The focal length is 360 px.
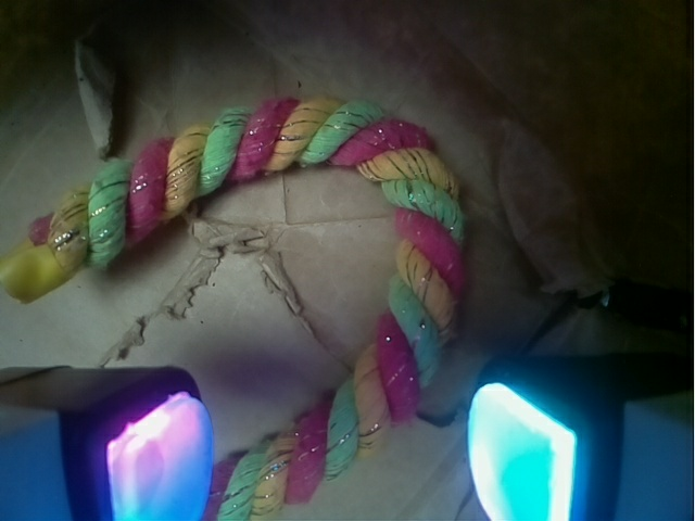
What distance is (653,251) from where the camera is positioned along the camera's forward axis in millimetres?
96

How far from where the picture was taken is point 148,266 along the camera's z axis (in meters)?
0.10

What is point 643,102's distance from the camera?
0.10 meters

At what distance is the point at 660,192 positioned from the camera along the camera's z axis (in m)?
0.10

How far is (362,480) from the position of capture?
0.306ft

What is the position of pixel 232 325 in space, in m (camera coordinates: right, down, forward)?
(-0.026, 0.016, 0.095)

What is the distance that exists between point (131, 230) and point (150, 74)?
0.05 metres

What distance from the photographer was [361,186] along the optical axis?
0.10 metres

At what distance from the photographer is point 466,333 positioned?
9.5 cm

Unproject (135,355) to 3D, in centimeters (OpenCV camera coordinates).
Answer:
(-5.3, 2.4, 9.5)

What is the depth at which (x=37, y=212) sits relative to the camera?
0.10 meters

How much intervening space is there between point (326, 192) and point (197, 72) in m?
0.05

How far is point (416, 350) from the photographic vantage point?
0.267 feet

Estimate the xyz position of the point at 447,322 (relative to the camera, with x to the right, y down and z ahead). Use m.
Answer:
(0.028, 0.013, 0.083)

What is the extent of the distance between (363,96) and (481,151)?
1.36 inches

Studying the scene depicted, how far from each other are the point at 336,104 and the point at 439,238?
41 millimetres

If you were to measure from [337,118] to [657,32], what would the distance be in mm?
111

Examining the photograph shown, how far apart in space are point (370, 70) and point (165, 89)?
5.6 cm
